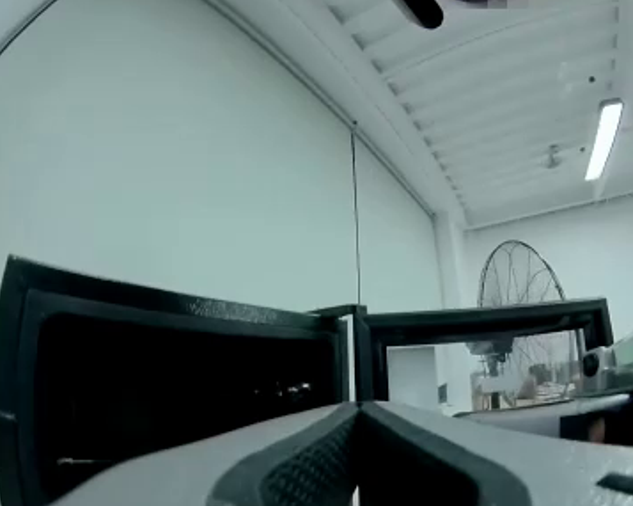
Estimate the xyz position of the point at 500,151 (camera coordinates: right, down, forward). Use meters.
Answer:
(1.967, -1.147, 2.429)

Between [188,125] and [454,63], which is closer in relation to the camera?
[188,125]

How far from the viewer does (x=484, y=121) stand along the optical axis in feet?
7.01

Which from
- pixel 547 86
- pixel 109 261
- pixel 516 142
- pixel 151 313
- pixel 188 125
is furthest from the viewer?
pixel 516 142

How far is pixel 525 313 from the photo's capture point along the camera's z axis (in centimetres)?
28.2

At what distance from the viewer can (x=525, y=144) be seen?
2.25 meters

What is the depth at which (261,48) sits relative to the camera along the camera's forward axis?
137.0 centimetres

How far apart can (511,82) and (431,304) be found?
220.0 cm

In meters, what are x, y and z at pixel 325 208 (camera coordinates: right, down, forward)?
(0.047, -0.249, 1.492)

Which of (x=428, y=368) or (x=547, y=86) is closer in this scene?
(x=428, y=368)

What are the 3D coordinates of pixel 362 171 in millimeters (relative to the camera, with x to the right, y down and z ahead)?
(340, -623, 1971)

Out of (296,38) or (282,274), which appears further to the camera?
(296,38)

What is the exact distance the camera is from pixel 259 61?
4.393 feet

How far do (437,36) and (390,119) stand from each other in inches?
28.96

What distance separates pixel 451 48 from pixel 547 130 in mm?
1409

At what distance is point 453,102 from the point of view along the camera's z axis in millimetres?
2032

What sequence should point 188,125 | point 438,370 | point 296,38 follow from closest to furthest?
point 438,370, point 188,125, point 296,38

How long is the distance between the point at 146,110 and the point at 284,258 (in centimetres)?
77.3

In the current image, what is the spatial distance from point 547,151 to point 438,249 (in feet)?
5.59

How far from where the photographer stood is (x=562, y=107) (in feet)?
5.65

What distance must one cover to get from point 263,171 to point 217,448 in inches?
48.16

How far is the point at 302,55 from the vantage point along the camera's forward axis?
151.1cm

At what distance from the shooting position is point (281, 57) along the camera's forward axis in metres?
1.46
